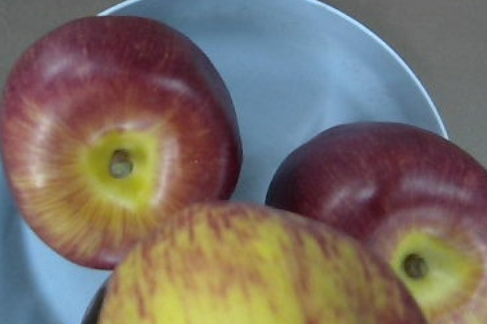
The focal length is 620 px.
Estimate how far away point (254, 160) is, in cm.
24.4
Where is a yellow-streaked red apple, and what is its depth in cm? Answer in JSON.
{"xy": [118, 123], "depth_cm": 17.2}
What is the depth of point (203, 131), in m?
0.17
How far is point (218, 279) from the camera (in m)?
0.11
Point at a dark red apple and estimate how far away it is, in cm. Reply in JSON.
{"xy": [399, 187], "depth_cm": 18.3}
